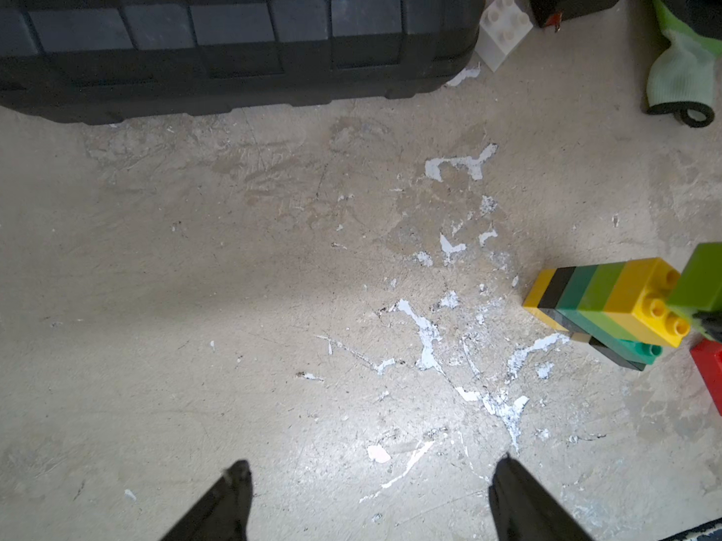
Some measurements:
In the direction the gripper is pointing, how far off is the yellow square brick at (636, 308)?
~8.1 centimetres
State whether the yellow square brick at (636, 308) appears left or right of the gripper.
Right
